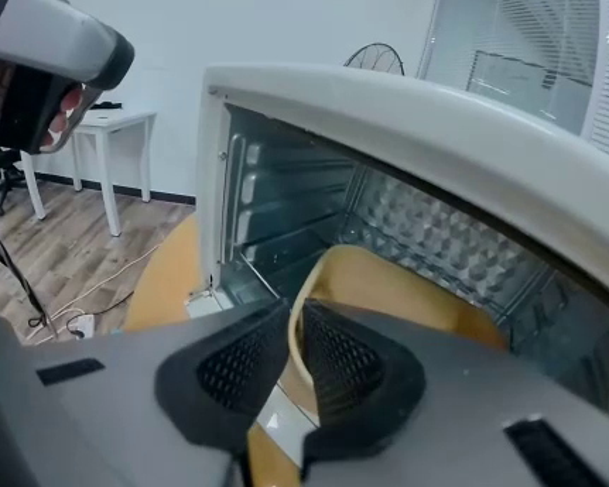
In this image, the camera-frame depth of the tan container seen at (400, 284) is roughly 0.164 m.
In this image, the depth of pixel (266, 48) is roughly 1.048 m.
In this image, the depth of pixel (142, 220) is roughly 1.353 m.
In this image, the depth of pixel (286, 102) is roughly 0.085 m.
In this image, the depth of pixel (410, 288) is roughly 0.164 m.
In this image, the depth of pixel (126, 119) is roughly 0.918 m.
